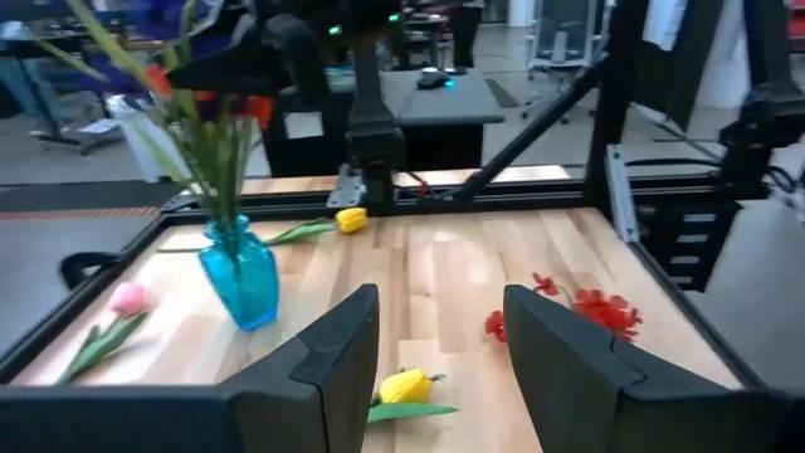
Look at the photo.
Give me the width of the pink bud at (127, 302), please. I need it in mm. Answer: Around 39 mm
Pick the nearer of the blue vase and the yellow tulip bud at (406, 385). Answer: The yellow tulip bud
